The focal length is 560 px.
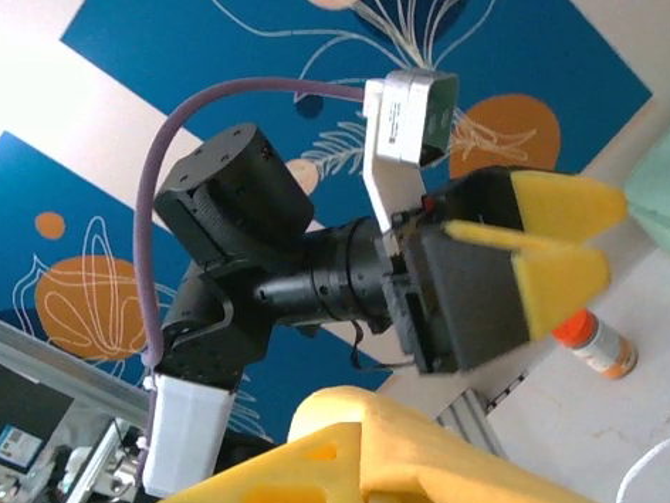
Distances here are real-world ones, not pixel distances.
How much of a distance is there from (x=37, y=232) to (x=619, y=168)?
2.544 ft

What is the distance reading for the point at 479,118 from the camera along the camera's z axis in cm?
70.9

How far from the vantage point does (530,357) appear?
853 mm

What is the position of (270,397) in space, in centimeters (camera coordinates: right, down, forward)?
(-9.8, 22.2, 85.7)

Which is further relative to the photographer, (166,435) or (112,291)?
(112,291)

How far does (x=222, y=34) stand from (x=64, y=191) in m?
0.27

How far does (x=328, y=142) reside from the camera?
702 millimetres

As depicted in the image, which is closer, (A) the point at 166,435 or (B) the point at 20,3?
(A) the point at 166,435

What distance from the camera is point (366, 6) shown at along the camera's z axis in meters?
0.64

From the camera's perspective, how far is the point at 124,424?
0.94 meters

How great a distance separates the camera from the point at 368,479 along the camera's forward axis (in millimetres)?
70

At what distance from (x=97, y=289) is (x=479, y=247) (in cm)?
64.9

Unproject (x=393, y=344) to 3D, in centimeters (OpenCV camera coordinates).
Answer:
(9.0, 14.0, 84.2)

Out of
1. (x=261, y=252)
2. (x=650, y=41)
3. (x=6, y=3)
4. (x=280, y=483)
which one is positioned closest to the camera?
(x=280, y=483)

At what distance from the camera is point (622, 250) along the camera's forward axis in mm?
797

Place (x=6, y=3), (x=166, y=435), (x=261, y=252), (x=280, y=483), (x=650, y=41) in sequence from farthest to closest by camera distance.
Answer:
(x=650, y=41) > (x=6, y=3) > (x=166, y=435) > (x=261, y=252) > (x=280, y=483)

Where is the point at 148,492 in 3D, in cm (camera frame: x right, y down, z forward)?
(-14.6, 18.8, 44.0)

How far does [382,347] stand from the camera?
33.26 inches

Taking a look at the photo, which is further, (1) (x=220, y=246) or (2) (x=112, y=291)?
(2) (x=112, y=291)

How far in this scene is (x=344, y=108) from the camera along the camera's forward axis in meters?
0.69

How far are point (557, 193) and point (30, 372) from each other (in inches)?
28.04

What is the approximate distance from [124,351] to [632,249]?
0.73 metres

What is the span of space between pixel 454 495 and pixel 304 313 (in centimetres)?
26.1
